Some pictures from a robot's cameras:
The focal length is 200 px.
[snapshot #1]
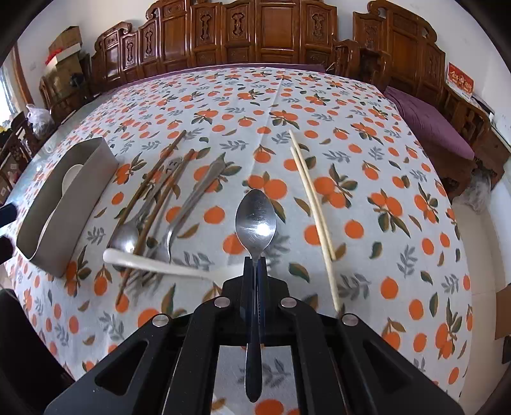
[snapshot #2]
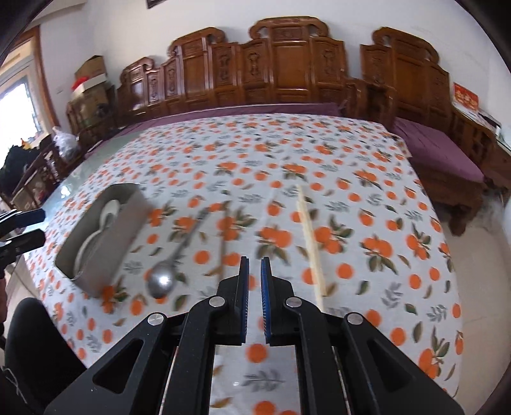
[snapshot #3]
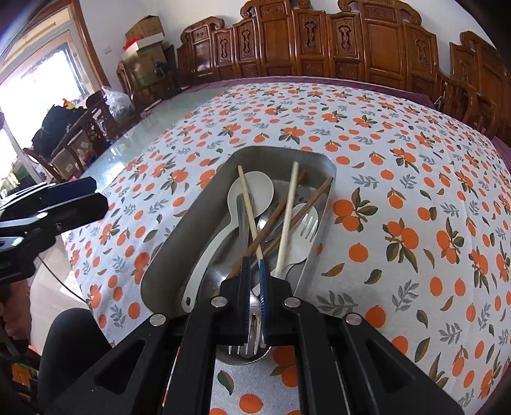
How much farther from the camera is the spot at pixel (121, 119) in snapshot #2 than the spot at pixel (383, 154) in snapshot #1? 52.8 inches.
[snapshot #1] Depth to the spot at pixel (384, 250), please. About 6.2 inches.
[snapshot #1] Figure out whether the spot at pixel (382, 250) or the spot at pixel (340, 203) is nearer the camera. The spot at pixel (382, 250).
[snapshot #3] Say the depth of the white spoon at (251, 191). About 8.9 inches.
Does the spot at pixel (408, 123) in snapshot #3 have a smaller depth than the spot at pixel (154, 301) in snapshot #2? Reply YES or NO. NO.
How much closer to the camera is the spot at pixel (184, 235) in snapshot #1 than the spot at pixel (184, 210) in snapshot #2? 5.6 inches.
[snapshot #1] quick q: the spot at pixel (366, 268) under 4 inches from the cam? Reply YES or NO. NO.
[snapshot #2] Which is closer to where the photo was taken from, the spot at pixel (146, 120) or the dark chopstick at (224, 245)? The dark chopstick at (224, 245).
